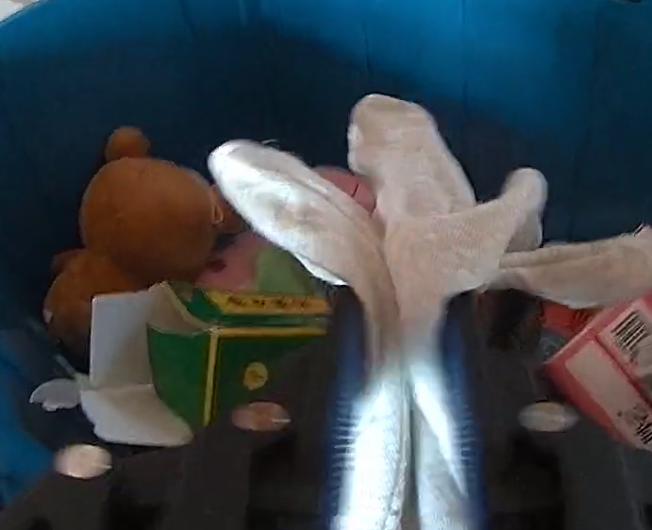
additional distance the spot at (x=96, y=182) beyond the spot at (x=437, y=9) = 64 millimetres
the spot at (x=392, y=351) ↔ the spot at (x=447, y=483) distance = 32 millimetres
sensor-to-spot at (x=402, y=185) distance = 138 millimetres
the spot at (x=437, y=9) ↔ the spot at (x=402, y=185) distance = 268 millimetres
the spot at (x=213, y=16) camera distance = 441 millimetres
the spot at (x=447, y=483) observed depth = 118 millimetres
